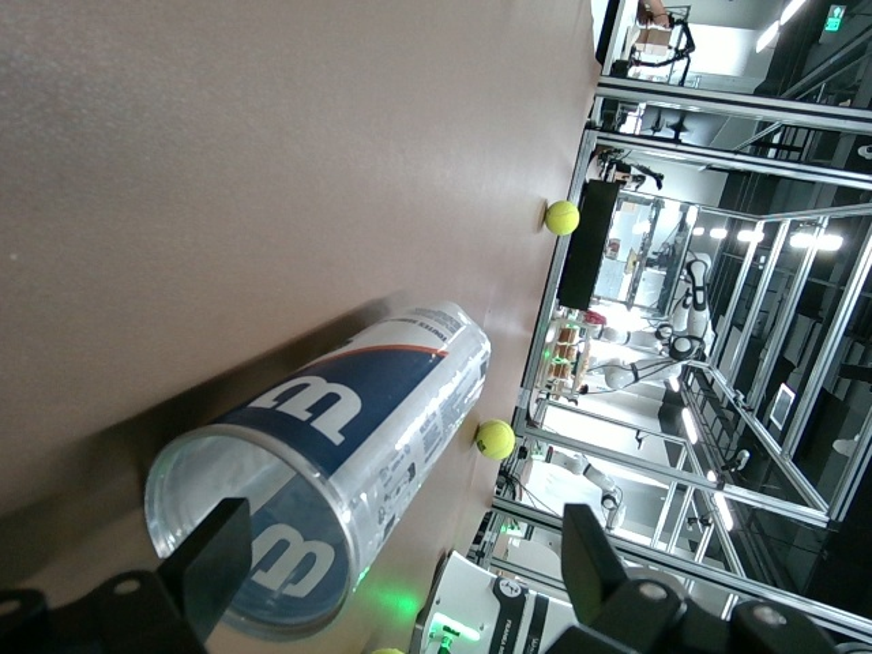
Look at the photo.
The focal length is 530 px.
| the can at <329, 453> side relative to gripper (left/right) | left |
